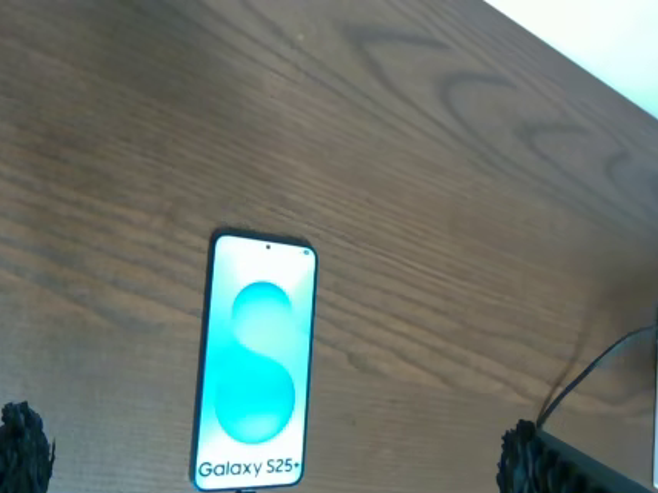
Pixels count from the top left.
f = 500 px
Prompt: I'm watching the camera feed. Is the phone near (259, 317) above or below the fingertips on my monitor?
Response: above

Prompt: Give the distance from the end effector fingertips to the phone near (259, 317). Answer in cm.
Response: 22.3 centimetres

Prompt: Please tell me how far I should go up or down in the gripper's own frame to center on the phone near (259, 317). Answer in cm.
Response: down 9.1 centimetres

